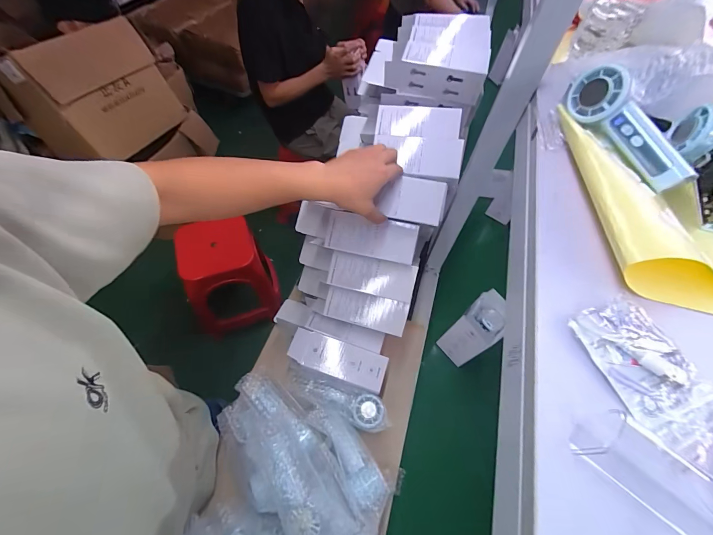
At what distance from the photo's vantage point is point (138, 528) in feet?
0.903

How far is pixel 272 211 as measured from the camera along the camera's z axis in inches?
73.20

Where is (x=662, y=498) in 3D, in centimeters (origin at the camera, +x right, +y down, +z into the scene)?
(18.3, 13.8, 18.5)

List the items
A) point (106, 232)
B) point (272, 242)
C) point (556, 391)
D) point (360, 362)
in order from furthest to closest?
point (272, 242)
point (360, 362)
point (106, 232)
point (556, 391)

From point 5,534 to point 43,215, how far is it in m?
0.198

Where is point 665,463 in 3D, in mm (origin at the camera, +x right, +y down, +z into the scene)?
(194, 123, 195)

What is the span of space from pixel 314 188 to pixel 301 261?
0.881 ft

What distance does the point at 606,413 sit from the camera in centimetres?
20.9

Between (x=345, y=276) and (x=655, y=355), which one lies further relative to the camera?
(x=345, y=276)

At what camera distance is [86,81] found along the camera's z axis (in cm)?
141.1

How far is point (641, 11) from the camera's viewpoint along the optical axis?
42.2 centimetres

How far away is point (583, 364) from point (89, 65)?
205.2 cm

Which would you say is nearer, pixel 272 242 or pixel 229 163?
pixel 229 163

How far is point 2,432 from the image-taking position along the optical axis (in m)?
0.167

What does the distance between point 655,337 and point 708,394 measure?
45mm

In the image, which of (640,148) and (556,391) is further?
(640,148)

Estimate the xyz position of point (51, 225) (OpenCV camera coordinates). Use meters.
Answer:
(-0.234, -0.032, 0.237)

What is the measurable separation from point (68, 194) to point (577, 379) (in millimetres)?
417

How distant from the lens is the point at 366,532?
481 mm

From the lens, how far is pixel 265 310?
144.2 cm

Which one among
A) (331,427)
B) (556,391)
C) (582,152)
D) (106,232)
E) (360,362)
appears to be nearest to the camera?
(556,391)

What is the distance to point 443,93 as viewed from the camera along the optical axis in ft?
2.114

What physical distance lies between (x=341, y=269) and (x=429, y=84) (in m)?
0.421
